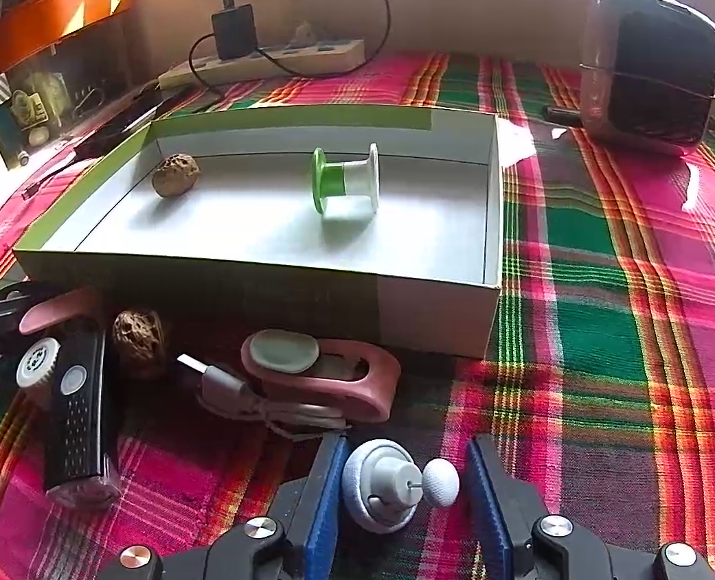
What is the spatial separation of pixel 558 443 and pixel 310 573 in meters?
0.092

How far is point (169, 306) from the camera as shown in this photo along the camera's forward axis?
0.167 m

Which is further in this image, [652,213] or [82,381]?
[652,213]

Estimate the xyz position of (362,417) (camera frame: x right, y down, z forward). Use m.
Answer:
(0.001, 0.038, 0.123)

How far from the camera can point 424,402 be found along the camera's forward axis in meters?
0.135

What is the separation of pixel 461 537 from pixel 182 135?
0.973 feet

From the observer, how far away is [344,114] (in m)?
0.240

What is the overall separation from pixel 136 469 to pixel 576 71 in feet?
1.930

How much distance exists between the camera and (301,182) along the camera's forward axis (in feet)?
0.783

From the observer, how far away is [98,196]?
235mm

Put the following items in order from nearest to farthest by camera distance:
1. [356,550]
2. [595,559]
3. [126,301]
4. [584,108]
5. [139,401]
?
[595,559] < [356,550] < [139,401] < [126,301] < [584,108]

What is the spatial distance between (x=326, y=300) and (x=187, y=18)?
23.95 inches

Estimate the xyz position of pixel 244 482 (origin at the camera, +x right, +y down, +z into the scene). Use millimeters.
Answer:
(-37, 59, 120)

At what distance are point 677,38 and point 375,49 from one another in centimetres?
38.4

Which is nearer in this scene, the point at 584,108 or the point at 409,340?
the point at 409,340

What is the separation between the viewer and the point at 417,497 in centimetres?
9.7

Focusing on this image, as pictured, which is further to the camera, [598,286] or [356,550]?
[598,286]

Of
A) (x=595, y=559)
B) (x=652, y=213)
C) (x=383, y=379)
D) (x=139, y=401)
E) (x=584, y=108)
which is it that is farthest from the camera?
(x=584, y=108)

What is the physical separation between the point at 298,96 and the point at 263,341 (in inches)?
12.22

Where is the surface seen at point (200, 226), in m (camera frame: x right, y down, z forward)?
(-0.086, -0.036, 0.219)

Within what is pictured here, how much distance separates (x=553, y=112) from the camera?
0.306m

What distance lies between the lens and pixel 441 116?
0.741 ft

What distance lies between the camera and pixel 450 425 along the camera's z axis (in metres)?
0.128
